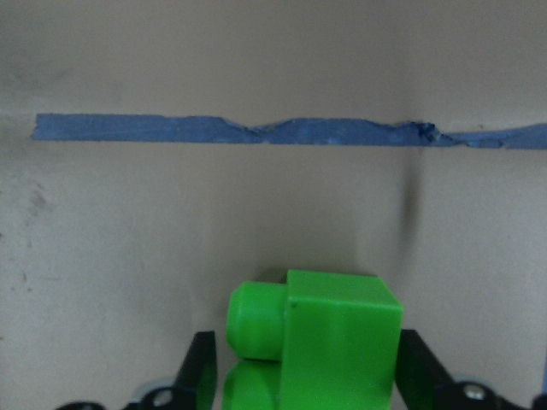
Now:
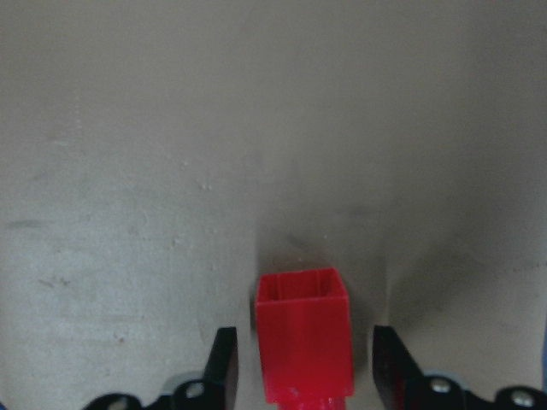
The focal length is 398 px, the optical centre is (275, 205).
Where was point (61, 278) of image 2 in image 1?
out of view
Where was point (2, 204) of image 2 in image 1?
out of view
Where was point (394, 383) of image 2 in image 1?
on the gripper
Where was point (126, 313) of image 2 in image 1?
out of view
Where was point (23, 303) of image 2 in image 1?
out of view
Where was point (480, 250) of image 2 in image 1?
out of view
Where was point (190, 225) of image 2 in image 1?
out of view
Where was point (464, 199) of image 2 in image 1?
out of view
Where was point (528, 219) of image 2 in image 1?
out of view
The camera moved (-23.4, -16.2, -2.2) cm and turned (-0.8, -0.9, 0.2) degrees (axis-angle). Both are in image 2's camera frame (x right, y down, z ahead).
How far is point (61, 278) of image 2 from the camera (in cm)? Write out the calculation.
Match in image 1: out of view, so can't triangulate
Depth ≈ 16.5 cm
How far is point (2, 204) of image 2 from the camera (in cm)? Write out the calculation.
Match in image 1: out of view, so can't triangulate
Depth ≈ 16.1 cm
